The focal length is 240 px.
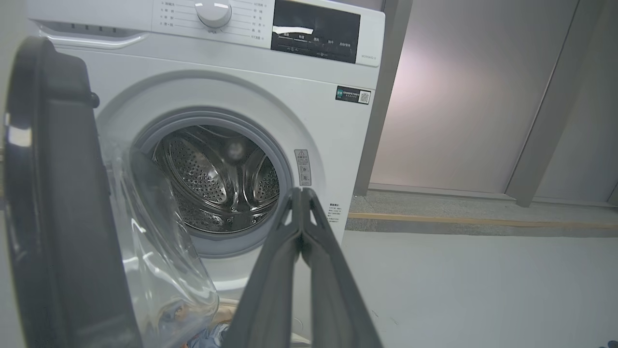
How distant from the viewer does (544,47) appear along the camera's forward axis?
150.3cm

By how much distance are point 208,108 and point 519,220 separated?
77.54 inches

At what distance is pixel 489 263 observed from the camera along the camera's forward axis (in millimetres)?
1204

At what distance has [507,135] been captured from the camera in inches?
67.02

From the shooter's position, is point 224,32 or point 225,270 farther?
point 225,270

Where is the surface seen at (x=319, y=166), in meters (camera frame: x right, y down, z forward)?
(0.024, -0.005, 0.491)

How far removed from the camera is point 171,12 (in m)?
0.36

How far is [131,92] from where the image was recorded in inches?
15.32

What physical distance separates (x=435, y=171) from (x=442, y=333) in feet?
3.88

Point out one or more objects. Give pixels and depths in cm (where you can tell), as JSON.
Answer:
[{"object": "steel drum", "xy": [217, 178]}, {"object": "dial", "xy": [213, 12], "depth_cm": 36.5}, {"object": "dark display", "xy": [316, 31], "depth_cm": 40.4}]

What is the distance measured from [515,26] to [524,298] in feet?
5.23

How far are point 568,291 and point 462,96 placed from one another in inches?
47.21

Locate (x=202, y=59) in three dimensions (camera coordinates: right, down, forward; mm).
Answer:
(-175, -182, 387)

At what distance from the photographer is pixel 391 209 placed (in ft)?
4.67

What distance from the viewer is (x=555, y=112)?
155.7 cm

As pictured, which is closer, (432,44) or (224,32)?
(224,32)

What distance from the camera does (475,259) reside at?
1222mm
